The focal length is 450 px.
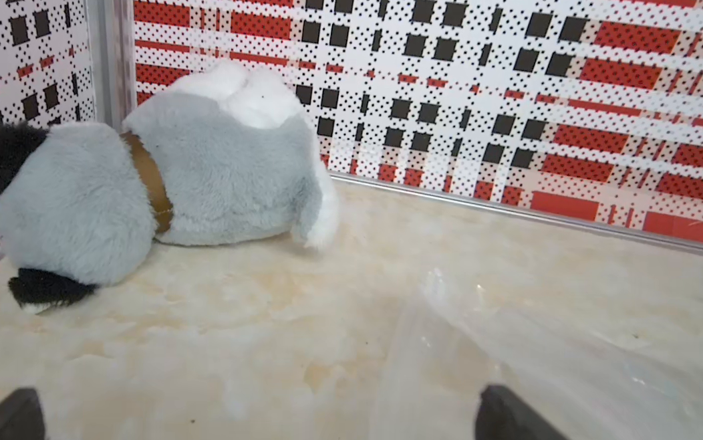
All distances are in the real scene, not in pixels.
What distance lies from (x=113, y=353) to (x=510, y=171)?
1.473 ft

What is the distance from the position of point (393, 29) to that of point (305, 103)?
122 mm

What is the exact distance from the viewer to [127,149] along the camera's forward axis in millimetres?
289

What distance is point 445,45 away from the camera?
0.479 m

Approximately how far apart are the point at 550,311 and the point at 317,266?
0.177 m

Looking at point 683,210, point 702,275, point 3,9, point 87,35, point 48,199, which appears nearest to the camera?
point 48,199

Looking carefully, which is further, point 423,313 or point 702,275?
point 702,275

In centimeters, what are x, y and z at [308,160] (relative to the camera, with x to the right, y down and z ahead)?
(-3.3, -4.2, 33.2)

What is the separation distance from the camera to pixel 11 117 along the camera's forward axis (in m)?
0.343

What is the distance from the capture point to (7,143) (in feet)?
0.820

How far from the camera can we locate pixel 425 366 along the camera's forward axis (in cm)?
32.0

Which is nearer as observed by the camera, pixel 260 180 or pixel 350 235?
pixel 260 180

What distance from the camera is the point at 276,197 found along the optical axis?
0.322m

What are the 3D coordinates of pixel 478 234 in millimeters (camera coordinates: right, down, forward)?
(112, 9, 461)

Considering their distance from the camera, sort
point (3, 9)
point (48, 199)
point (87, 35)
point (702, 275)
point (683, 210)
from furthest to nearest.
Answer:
point (683, 210) → point (702, 275) → point (87, 35) → point (3, 9) → point (48, 199)

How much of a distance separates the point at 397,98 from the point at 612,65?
0.662ft

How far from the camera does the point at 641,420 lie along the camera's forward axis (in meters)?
0.329

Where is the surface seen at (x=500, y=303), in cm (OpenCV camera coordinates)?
(10.8, 5.6, 38.7)

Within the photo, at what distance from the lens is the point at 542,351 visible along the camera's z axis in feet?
1.168

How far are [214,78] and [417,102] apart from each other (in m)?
0.246

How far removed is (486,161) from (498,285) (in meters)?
0.186

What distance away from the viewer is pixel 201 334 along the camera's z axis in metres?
0.294
